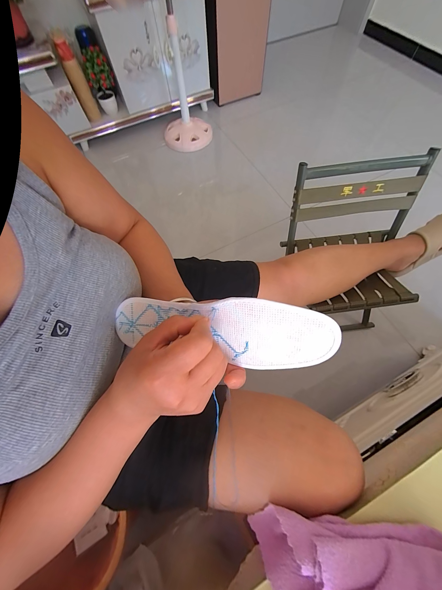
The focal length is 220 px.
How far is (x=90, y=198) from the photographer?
0.908 ft

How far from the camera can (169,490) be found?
0.32 m

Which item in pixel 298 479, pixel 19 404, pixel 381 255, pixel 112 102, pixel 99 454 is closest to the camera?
pixel 19 404

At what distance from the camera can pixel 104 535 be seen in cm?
54.0

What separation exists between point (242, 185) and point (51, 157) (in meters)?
1.45

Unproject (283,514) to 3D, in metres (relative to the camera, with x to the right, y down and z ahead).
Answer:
(0.074, 0.258, 0.263)

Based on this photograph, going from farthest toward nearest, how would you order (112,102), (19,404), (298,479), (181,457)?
(112,102), (181,457), (298,479), (19,404)

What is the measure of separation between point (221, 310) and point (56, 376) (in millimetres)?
168

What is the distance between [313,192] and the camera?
0.56 meters

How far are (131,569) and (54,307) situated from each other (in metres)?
0.62

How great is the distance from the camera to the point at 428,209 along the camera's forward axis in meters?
1.12

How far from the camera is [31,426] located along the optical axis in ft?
0.63

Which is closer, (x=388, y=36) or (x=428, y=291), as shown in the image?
(x=428, y=291)

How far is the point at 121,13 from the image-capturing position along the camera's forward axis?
968 millimetres

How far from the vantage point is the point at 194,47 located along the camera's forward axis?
3.721ft

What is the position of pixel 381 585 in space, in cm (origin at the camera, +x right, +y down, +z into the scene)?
(15.2, 27.6, 21.3)

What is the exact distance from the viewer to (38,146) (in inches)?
8.15

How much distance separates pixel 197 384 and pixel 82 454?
0.14 metres

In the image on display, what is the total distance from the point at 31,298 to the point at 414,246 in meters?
0.83

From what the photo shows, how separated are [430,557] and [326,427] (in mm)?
133

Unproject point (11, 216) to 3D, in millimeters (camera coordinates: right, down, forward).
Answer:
(-174, -65, 186)

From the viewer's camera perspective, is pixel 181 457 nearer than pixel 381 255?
Yes

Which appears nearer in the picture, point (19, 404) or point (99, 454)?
point (19, 404)
